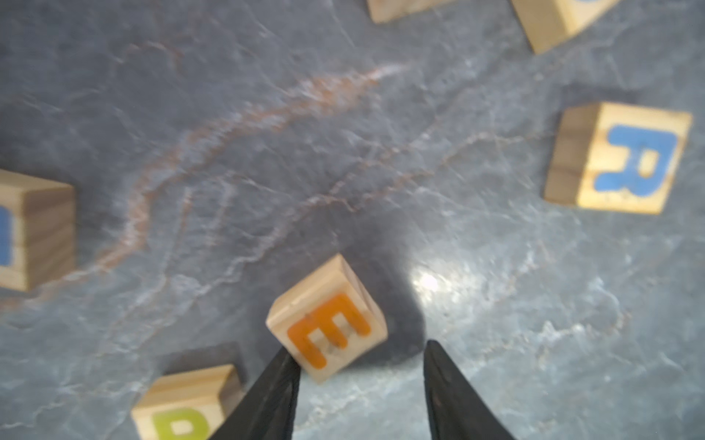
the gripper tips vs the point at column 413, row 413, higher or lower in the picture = higher
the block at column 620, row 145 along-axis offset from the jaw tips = 1.3 cm
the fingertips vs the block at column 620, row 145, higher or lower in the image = lower
